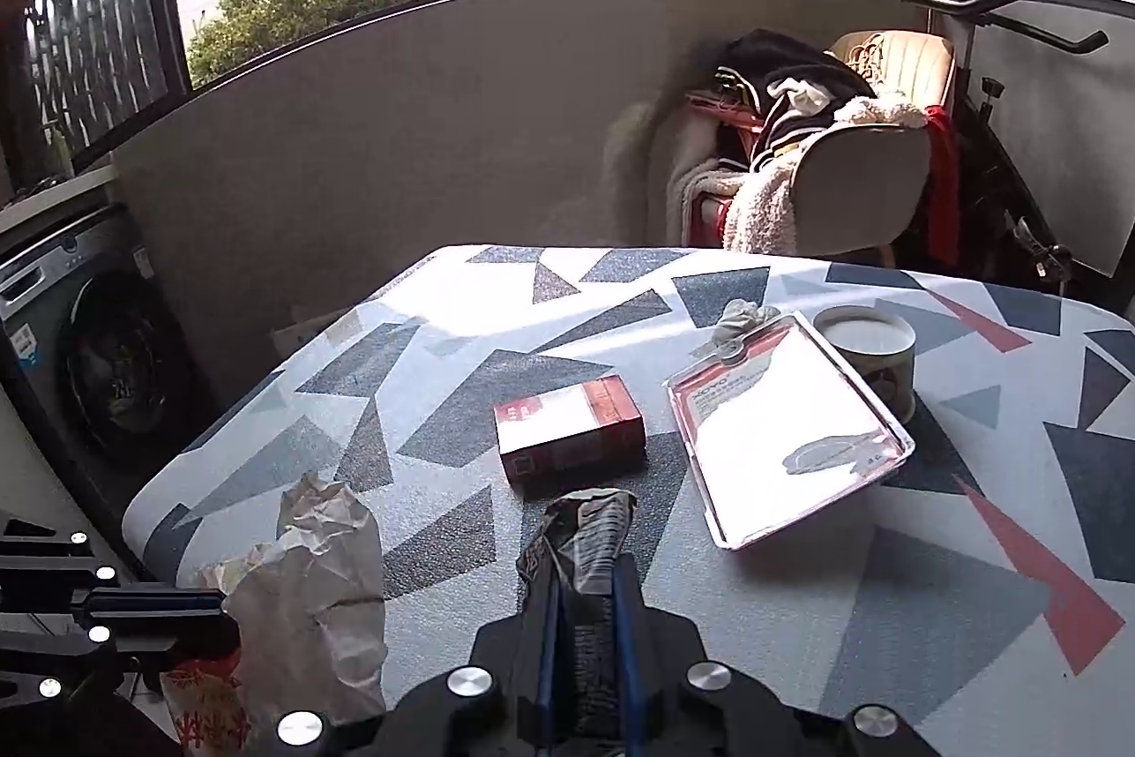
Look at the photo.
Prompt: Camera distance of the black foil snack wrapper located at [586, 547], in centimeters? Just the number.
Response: 12.2

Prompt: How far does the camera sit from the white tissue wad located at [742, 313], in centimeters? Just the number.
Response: 36.2

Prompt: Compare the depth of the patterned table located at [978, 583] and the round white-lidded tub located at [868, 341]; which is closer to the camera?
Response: patterned table

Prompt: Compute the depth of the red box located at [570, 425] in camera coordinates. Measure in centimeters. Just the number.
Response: 32.9

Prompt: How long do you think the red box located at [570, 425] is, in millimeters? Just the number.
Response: 86

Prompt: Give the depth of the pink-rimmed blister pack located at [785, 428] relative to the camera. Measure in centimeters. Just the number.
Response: 28.3

